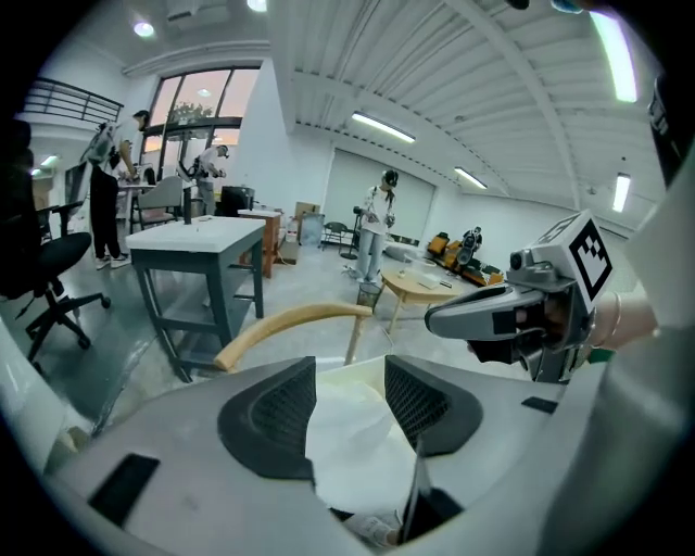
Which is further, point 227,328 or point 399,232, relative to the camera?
point 399,232

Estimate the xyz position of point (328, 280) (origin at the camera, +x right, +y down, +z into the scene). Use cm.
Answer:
(-32.9, 3.9, 225.5)

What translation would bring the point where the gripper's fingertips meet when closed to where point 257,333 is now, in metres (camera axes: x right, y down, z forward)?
(-0.195, 0.058, 0.180)

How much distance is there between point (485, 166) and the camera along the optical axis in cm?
274.4

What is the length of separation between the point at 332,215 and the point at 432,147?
2.995 meters

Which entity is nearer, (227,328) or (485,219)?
(227,328)

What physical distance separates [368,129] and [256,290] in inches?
159.06

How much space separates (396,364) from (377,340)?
52.67 inches

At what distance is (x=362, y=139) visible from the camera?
3.531 metres

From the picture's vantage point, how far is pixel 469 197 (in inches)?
176.02

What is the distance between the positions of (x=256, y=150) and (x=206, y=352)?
4442 millimetres

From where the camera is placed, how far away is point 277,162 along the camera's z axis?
3285 mm

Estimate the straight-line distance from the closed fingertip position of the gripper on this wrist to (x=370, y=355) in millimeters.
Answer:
1182

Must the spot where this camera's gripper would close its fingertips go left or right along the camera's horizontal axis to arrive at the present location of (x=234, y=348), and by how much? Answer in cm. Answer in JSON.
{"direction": "left", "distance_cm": 21.3}

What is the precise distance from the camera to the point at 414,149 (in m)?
3.364

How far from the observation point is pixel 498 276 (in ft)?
11.265

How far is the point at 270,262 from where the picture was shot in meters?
1.873

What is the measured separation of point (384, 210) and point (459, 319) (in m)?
2.247

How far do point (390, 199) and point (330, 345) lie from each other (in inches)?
76.85

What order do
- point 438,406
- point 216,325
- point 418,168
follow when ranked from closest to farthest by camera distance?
1. point 438,406
2. point 216,325
3. point 418,168

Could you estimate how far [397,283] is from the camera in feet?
4.571

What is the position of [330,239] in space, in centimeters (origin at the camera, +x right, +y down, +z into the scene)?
(-56.4, -100.9, 420.8)

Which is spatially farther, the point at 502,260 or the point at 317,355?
the point at 502,260

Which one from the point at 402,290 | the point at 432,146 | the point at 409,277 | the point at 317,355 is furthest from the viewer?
the point at 432,146

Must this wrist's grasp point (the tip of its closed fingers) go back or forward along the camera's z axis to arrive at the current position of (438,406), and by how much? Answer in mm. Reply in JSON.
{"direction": "back", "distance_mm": 48}

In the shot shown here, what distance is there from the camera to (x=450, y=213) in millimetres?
5137

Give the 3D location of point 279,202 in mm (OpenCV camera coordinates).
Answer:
(-1815, -1890, 3699)
